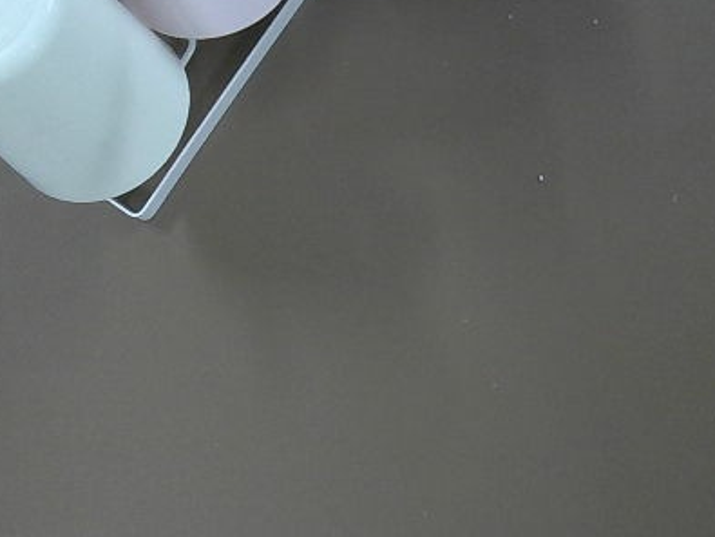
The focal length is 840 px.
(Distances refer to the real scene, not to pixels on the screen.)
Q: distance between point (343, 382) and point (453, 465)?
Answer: It's about 0.063 m.
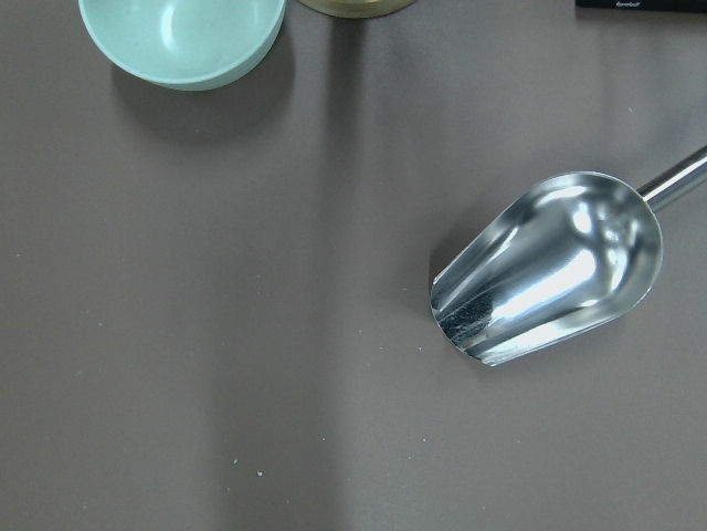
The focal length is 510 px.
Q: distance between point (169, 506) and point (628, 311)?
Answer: It's about 0.348 m.
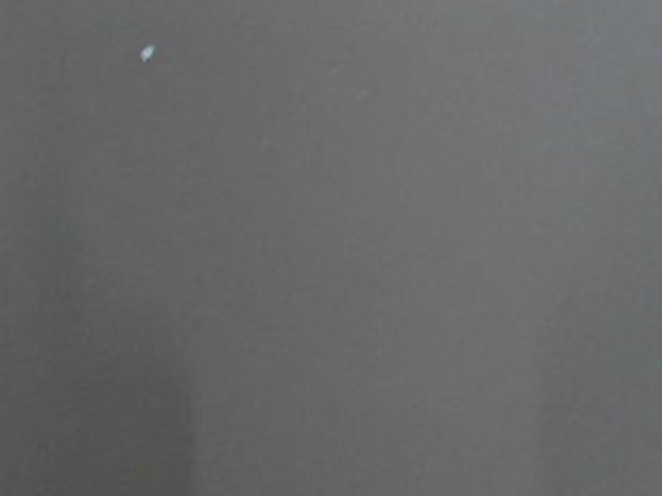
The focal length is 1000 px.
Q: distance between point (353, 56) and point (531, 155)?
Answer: It's about 0.060 m.
